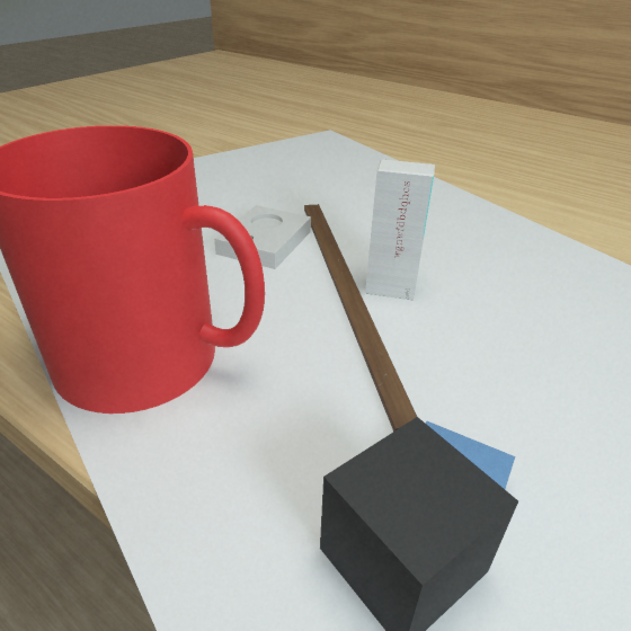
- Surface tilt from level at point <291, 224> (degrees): 1
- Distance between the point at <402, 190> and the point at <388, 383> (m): 0.12
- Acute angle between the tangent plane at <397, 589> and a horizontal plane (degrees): 90
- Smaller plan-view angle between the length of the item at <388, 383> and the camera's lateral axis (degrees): 79
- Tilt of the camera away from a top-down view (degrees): 53
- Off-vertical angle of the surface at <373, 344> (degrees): 90
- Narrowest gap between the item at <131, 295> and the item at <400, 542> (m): 0.09
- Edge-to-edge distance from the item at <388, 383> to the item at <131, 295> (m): 0.07
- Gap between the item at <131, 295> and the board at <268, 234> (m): 0.07
